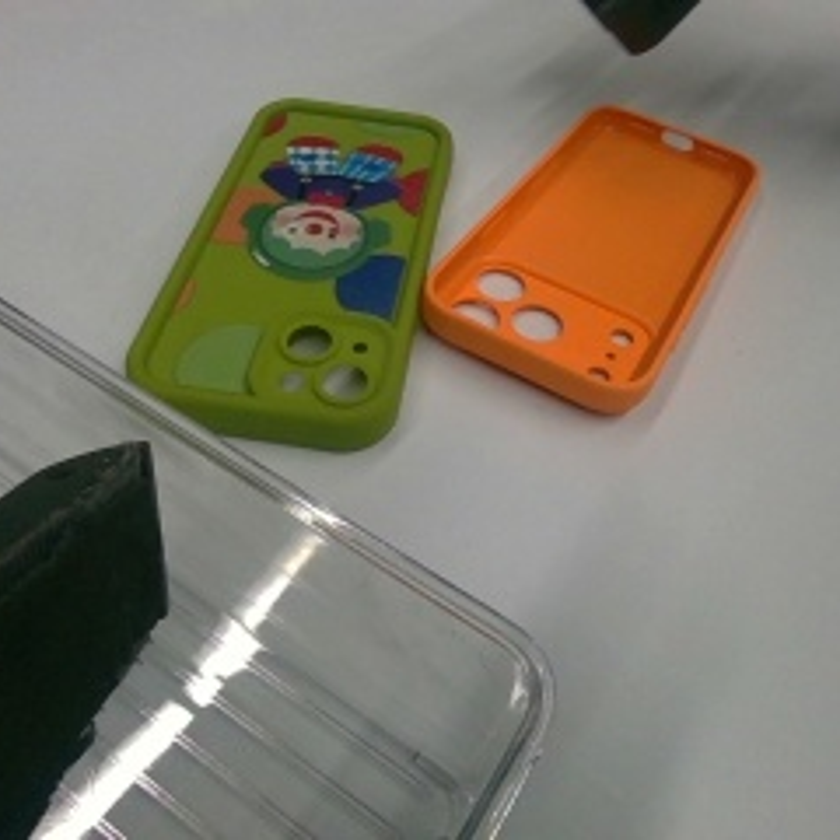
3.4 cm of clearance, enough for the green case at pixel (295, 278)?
Nope.

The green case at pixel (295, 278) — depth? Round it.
23 cm.

